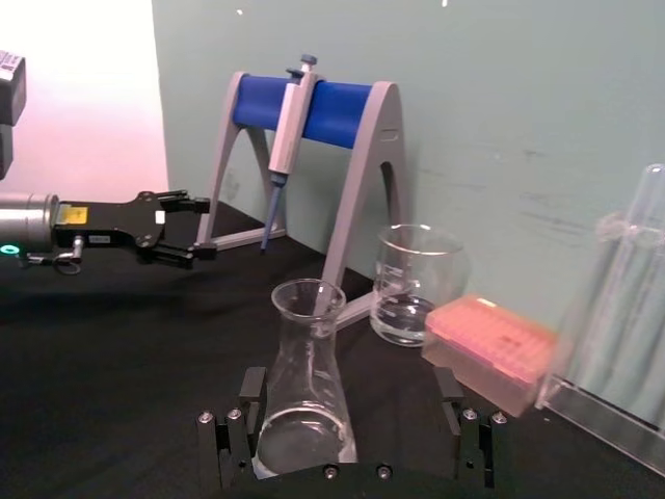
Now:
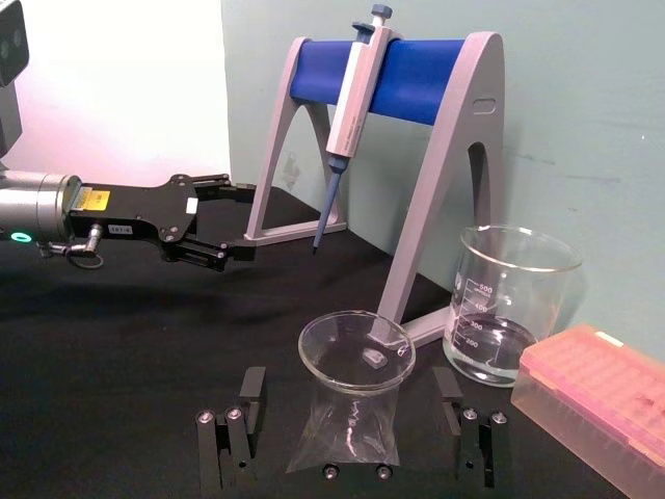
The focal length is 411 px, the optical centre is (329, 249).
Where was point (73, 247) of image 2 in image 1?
[60, 256]
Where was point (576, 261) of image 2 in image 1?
[459, 246]
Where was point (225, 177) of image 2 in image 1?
[184, 192]
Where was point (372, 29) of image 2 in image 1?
[302, 74]
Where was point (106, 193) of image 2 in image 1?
[84, 209]
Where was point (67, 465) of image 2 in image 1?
[75, 430]
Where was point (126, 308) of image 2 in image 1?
[96, 311]
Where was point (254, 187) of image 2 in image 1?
[208, 200]
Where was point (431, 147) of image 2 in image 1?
[352, 165]
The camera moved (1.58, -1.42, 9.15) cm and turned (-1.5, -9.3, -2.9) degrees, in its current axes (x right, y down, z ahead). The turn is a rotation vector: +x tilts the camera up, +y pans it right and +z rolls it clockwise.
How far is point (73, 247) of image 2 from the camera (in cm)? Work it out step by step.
Same point in image 1: (60, 256)
Lens distortion: small
With the camera's turn undone = (60, 256) rotated by (1.5, 9.3, 2.9) degrees = (147, 234)
Shift in x = 147 − 73 = 74 px
Pixels from centre = 147 − 329 = -182 px
Depth = (focal length × move right − pixels from centre × move ahead) ÷ shift = (411 × 1.58 − (-182) × 9.15) ÷ 74 = (649.38 − (-1665.3)) ÷ 74 = 2314.68 ÷ 74 = 31.3 cm
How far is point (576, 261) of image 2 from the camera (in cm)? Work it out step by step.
Same point in image 1: (459, 246)
Lens distortion: small
With the camera's turn undone = (459, 246) rotated by (1.5, 9.3, 2.9) degrees = (537, 243)
Shift in x = 537 − 576 = -39 px
Pixels from centre = 537 − 329 = 208 px
Depth = (focal length × move right − pixels from centre × move ahead) ÷ shift = (411 × 1.58 − 208 × 9.15) ÷ (-39) = (649.38 − 1903.2) ÷ (-39) = -1253.82 ÷ (-39) = 32.1 cm
